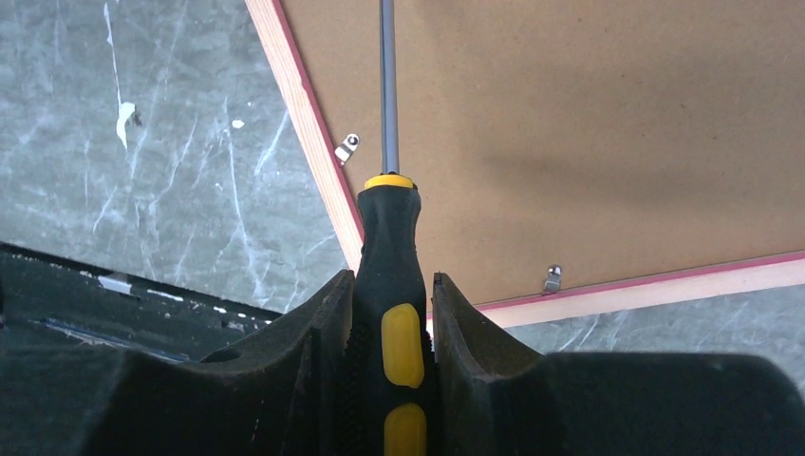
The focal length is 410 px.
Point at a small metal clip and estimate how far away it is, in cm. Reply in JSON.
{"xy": [552, 287], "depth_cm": 24.1}
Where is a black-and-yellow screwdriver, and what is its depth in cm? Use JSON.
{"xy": [389, 355], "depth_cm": 10.7}
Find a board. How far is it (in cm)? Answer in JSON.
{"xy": [602, 132], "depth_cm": 20.6}
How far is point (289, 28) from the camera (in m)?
0.216
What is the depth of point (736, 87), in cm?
19.3
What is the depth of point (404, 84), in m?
0.215
